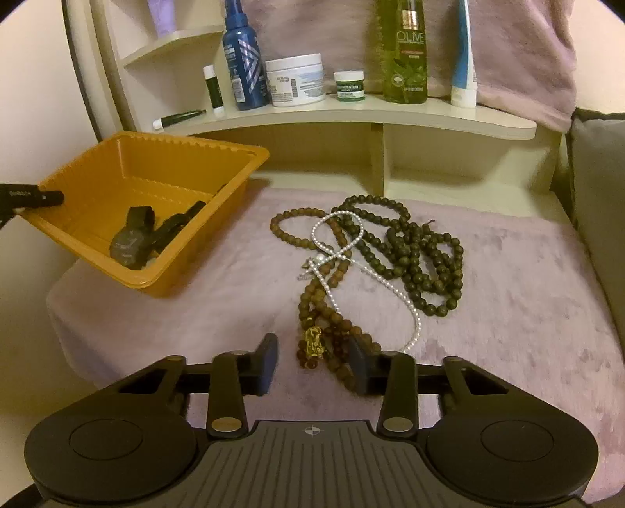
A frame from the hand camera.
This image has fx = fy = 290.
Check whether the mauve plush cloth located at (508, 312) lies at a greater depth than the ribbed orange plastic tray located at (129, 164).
No
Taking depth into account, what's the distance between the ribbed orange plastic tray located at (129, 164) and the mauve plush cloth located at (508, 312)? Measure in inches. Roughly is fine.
19 in
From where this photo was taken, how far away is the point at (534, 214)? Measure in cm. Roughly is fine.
26 cm
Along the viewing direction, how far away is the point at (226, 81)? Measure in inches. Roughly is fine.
13 in
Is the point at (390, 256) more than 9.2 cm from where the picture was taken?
Yes
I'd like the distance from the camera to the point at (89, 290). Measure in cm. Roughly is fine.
26 cm
